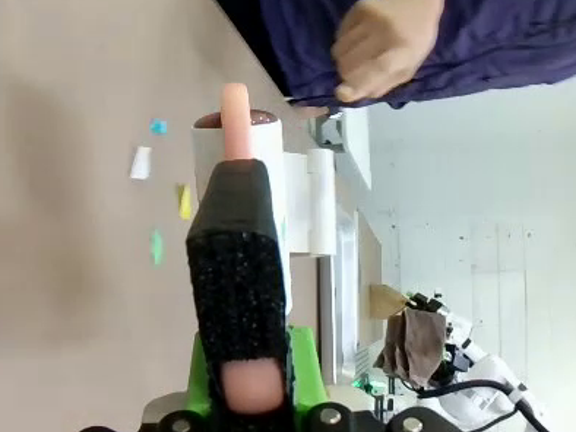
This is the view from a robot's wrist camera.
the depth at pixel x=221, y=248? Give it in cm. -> ~9.5 centimetres.
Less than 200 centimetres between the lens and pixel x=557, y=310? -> No.
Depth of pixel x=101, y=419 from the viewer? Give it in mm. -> ~285 millimetres.
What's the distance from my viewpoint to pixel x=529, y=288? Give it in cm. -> ~367.7 centimetres.
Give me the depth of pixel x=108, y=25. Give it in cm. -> ~31.5 centimetres.
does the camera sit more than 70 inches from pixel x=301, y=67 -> No.
